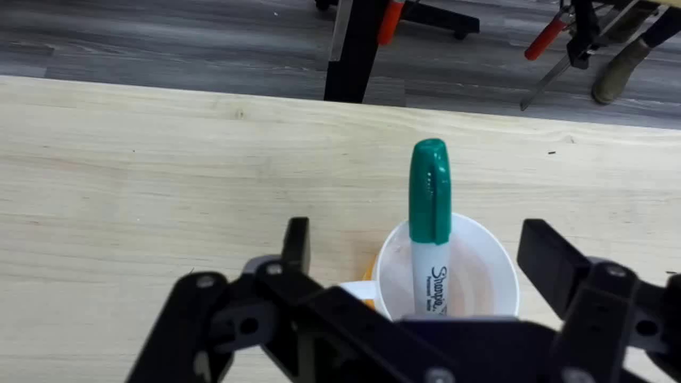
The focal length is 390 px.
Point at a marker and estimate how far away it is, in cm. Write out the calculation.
Position in the image: (429, 172)
Edge pixels: (409, 226), (450, 226)
Size in pixels = 450 - 409 = 41 px
Physical size ≈ 2.0 cm
Distance = focal length * physical size / size in pixels = 390 * 2.0 / 41 = 19.0 cm
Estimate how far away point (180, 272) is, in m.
0.256
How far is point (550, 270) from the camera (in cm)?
13.6
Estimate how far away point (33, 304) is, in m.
0.237
